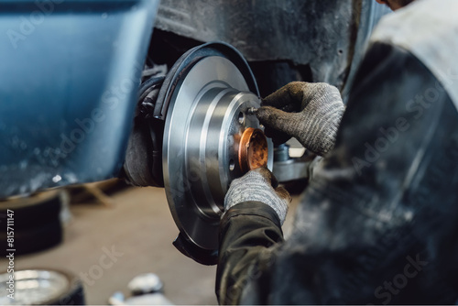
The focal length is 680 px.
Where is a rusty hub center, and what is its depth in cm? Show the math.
Location: (253, 149)
Opposite edges: (251, 169), (255, 128)
Span in the image = sqrt((255 - 251)**2 + (169 - 128)**2) = 41 px
Real span ~ 6.1 cm
Depth = focal length * real span / span in the image = 680 * 6.1 / 41 = 101.2 cm
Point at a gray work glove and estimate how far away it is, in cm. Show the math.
Location: (303, 114)
Opposite edges: (257, 111), (341, 118)
Span in the image = sqrt((341 - 257)**2 + (118 - 111)**2) = 84 px
Real span ~ 11.9 cm
Depth = focal length * real span / span in the image = 680 * 11.9 / 84 = 96.3 cm
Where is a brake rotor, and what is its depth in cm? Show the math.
Location: (208, 138)
Opposite edges: (197, 259), (217, 43)
Span in the image = sqrt((217 - 197)**2 + (259 - 43)**2) = 217 px
Real span ~ 31.7 cm
Depth = focal length * real span / span in the image = 680 * 31.7 / 217 = 99.3 cm
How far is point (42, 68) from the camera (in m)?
0.75
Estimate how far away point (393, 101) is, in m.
0.65
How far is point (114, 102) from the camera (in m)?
0.80
